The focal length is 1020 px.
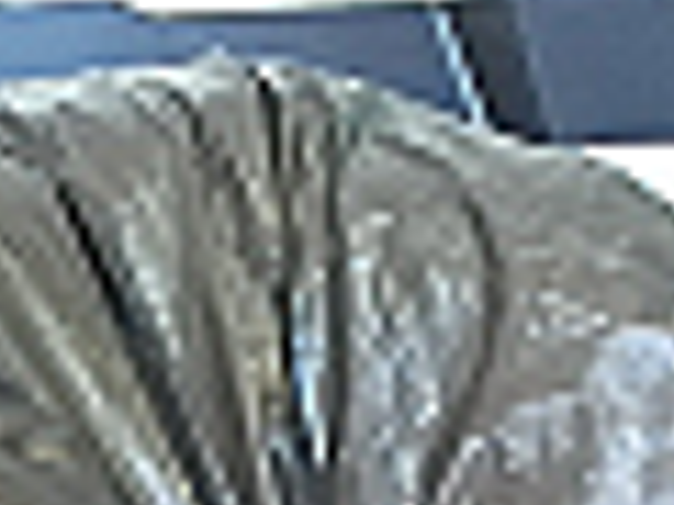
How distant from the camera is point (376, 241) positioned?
0.15 meters

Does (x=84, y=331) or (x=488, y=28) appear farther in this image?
(x=488, y=28)

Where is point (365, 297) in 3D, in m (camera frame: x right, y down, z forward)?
(0.003, 0.006, 0.142)

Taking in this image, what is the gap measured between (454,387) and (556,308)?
2.4cm

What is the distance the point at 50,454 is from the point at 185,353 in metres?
0.02

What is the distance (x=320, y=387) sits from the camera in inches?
5.13

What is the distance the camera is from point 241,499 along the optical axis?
117 mm

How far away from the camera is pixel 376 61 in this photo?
57.2 cm

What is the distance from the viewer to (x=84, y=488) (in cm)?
10.9

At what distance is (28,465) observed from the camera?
11.0 centimetres

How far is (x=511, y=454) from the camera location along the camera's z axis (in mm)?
135

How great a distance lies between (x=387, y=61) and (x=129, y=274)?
460mm

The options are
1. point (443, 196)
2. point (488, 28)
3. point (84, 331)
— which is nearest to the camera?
point (84, 331)

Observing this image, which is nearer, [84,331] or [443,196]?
[84,331]

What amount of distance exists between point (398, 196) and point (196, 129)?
32 mm

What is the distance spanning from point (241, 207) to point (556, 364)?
4.8 centimetres

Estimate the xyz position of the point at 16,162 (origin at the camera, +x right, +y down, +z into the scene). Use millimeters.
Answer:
(-45, -13, 139)

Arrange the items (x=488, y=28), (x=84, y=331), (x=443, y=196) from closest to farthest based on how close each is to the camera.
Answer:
(x=84, y=331) < (x=443, y=196) < (x=488, y=28)

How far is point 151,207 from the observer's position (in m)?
0.14

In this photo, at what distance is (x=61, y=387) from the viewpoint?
0.12 metres

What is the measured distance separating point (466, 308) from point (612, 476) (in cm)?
2.9

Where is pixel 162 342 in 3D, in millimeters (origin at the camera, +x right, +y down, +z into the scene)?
(-22, 11, 125)
